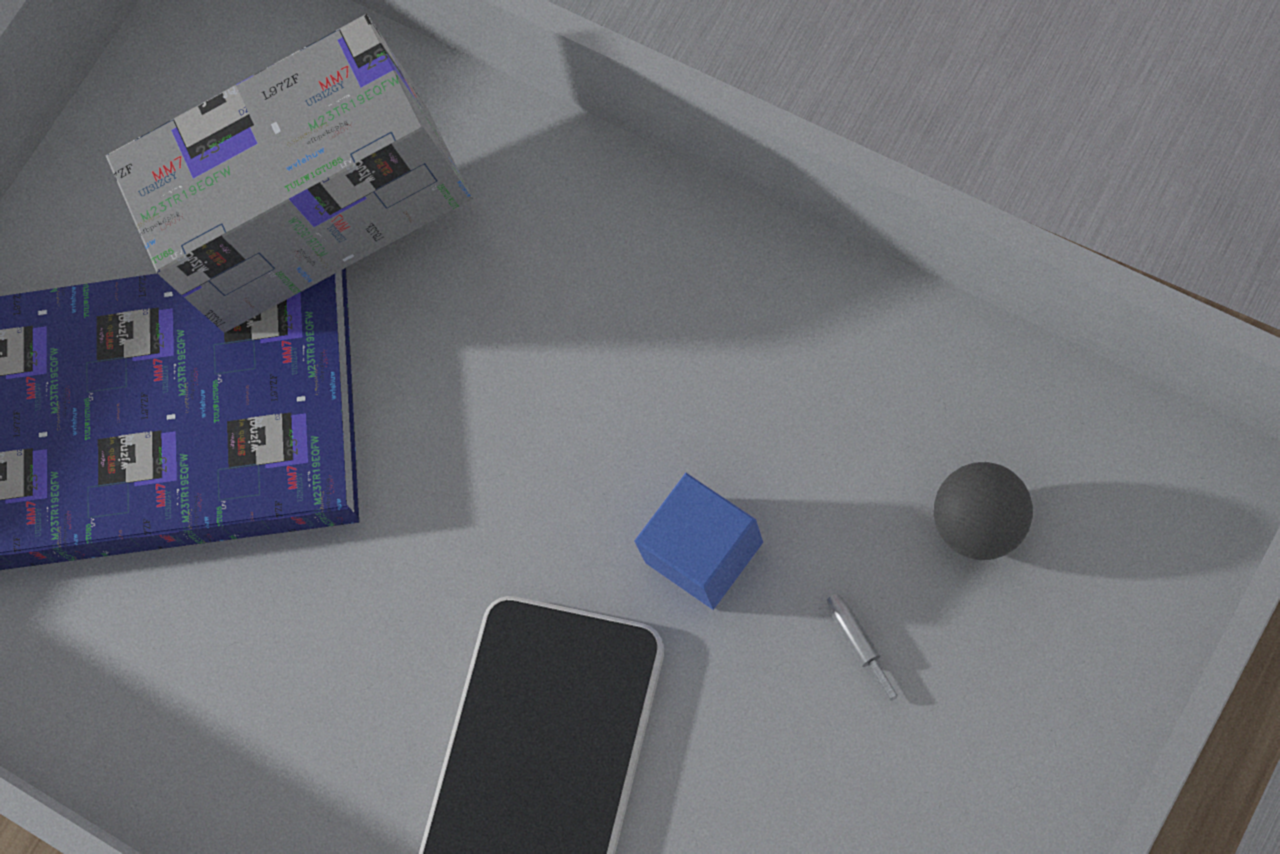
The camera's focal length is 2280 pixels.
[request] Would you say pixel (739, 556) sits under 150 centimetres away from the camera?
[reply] yes
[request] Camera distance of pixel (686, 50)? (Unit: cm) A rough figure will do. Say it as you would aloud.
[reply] one hundred ninety-three centimetres
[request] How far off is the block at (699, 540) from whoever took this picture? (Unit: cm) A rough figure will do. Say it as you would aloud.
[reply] ninety-two centimetres
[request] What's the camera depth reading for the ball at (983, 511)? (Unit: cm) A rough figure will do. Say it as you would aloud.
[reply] ninety centimetres
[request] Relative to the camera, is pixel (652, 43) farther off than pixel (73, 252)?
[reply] yes
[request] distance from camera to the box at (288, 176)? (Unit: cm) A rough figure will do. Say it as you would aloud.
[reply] ninety-two centimetres
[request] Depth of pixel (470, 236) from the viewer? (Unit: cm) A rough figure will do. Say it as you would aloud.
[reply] one hundred two centimetres
